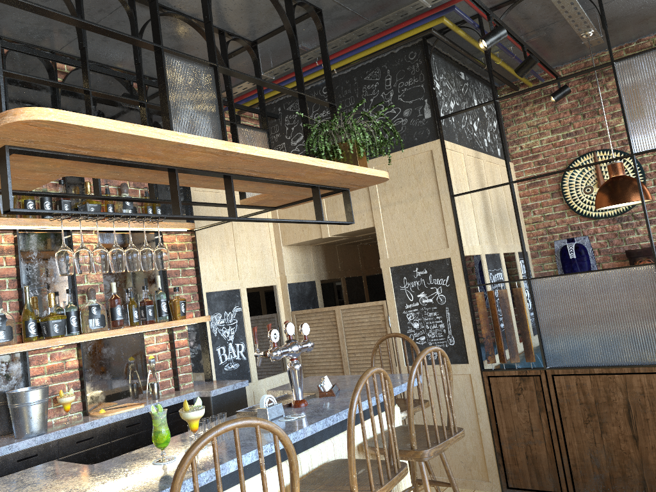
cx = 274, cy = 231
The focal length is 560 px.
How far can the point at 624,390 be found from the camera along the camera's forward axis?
3431 mm

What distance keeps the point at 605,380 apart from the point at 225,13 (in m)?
3.28

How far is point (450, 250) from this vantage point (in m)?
4.12

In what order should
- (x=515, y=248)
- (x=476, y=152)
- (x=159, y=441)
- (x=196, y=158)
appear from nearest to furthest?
(x=159, y=441) < (x=196, y=158) < (x=476, y=152) < (x=515, y=248)

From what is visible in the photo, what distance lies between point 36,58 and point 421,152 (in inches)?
109

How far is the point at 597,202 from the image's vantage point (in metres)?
4.15

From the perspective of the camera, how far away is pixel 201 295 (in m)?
4.32

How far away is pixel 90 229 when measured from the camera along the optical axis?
3.67 metres

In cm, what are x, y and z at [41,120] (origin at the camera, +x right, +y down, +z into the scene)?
(-69, -33, 168)

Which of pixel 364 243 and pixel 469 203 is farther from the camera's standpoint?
pixel 364 243

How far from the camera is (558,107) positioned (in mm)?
5302

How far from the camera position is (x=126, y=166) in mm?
2278

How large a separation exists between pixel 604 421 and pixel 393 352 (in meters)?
1.46

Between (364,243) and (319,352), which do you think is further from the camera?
(364,243)

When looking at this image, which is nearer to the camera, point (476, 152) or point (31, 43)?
point (31, 43)

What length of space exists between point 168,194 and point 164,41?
44.0 inches

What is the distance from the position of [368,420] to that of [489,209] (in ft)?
8.33

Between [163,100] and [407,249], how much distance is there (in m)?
2.51

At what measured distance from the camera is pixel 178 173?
2554 millimetres

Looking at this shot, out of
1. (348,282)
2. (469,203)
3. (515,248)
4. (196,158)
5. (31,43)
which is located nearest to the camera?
(196,158)

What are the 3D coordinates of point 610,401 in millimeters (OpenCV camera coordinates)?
(2075, 1051, 3478)

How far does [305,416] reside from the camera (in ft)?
8.37

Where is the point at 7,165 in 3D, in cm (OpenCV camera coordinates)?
(-87, -22, 185)
